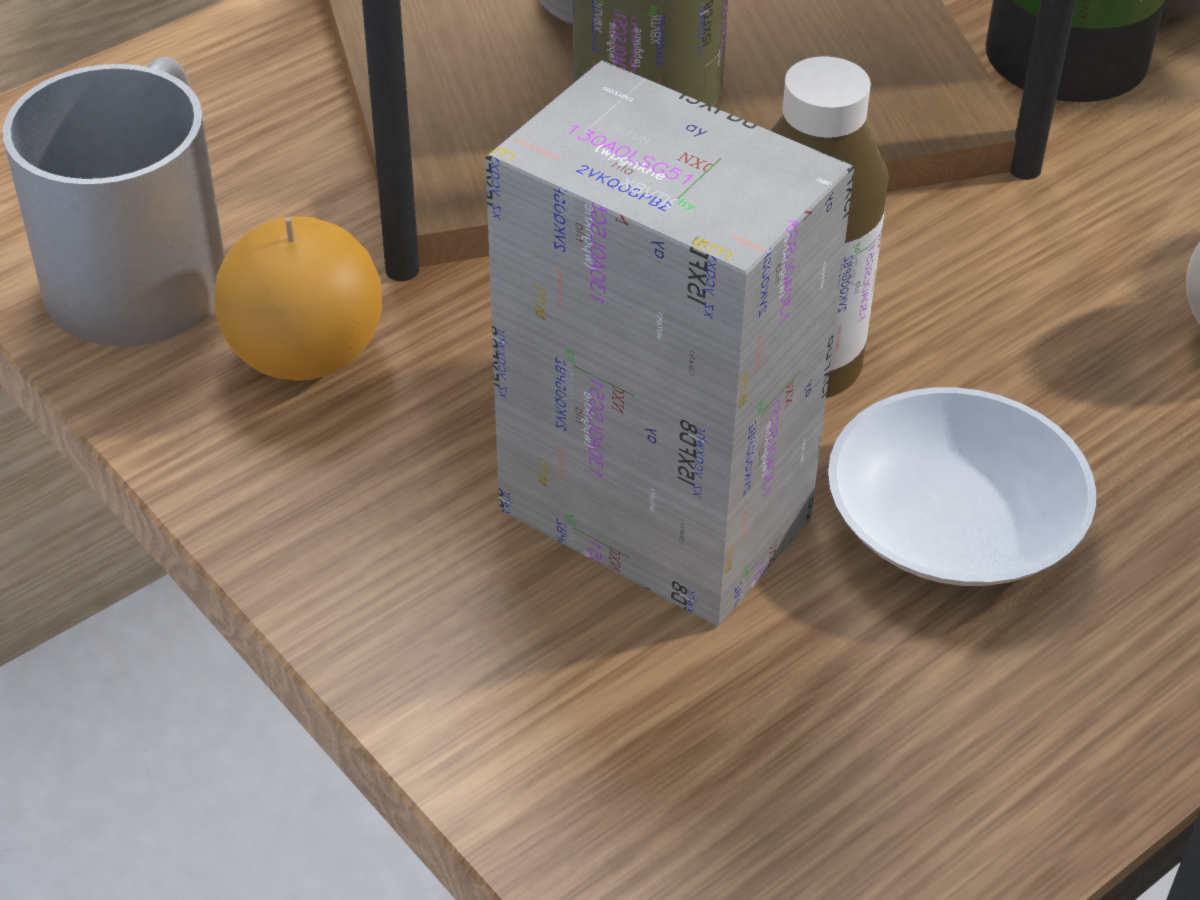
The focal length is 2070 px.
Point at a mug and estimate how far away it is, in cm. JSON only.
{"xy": [121, 228], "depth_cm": 78.4}
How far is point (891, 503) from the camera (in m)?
0.765
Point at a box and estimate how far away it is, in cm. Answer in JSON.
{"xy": [662, 333], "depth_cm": 64.9}
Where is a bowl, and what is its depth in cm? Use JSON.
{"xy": [962, 486], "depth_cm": 77.2}
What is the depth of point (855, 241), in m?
0.754
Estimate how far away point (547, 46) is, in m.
0.941
